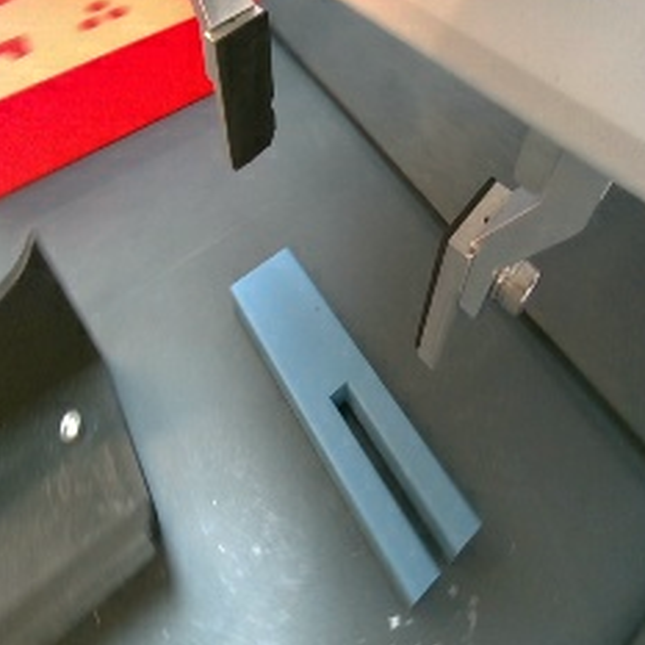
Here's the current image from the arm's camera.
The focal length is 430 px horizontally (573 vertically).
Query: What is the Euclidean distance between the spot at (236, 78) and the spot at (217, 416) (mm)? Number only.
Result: 127
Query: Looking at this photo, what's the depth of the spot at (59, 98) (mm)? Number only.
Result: 288
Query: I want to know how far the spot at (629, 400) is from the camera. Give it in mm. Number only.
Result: 210
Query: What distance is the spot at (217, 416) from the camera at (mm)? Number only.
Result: 224
